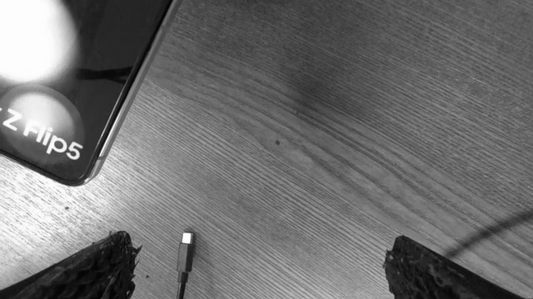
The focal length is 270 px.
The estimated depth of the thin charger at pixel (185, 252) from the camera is 180 mm.
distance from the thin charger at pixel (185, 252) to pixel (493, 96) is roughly 213 mm
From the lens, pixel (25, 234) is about 214 mm away.
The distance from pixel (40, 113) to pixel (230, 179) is 111 mm.
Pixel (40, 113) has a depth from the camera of 92 mm.
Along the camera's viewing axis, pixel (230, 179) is 183 mm out.
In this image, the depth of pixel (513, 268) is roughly 153 mm.
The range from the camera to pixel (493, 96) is 155 mm.
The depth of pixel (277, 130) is 177 mm.
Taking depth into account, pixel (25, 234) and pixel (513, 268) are 339 mm apart.
